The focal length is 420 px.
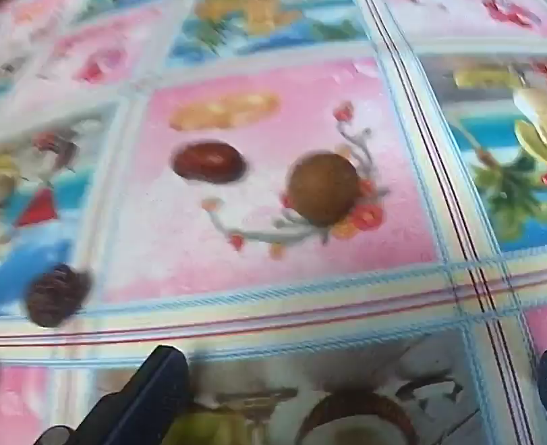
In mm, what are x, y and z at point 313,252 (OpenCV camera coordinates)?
(13, 10, 138)

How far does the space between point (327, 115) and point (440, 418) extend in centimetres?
13.1

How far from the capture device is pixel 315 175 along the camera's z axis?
14.0 centimetres

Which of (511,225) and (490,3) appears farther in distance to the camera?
(490,3)

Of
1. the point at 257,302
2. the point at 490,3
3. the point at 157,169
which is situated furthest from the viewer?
the point at 490,3

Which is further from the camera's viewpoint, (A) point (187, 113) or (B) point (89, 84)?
(B) point (89, 84)

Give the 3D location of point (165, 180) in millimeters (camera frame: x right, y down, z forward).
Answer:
(-47, -18, 174)

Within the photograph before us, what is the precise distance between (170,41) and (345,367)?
23.7 centimetres

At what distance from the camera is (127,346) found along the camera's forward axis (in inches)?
5.17

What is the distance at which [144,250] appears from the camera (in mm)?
154

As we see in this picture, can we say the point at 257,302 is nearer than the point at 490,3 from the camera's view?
Yes

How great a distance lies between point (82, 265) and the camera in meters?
0.156

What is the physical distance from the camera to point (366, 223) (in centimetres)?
14.1

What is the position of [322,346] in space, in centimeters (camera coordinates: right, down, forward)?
(1.4, 3.6, 11.8)

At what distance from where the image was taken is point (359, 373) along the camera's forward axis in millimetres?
111

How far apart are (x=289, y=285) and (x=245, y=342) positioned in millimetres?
23

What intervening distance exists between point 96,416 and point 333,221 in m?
0.097

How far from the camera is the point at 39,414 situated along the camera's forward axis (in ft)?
0.399

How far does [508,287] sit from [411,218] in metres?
0.041

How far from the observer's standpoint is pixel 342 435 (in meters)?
0.101

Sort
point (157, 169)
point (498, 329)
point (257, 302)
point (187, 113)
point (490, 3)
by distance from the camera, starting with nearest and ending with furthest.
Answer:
point (498, 329) < point (257, 302) < point (157, 169) < point (187, 113) < point (490, 3)

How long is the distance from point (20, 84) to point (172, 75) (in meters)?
0.174

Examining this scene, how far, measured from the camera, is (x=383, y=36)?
21.4 centimetres
